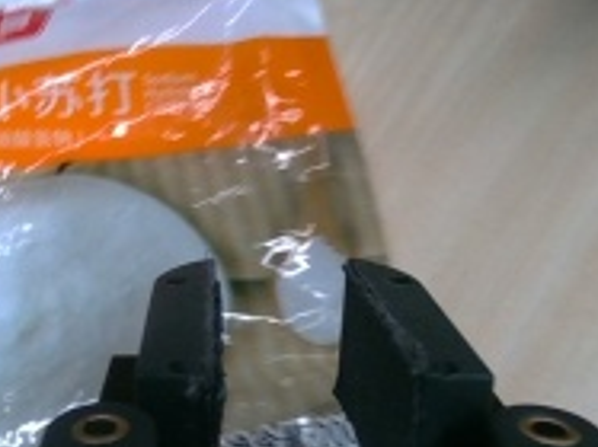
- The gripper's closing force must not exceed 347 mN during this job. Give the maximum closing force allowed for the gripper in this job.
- 347 mN
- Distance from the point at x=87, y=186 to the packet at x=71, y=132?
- Best guess: 0.8 inches.
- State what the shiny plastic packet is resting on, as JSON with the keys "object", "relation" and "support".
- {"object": "plastic packet", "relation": "on", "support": "light wood-look surface"}
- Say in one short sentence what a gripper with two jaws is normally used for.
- It is used to grasp and hold objects.
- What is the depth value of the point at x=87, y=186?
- Approximately 6.8 inches.
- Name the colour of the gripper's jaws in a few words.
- Black
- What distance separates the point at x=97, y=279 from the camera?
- Close to 6.1 inches.
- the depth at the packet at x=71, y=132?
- 7.2 inches.
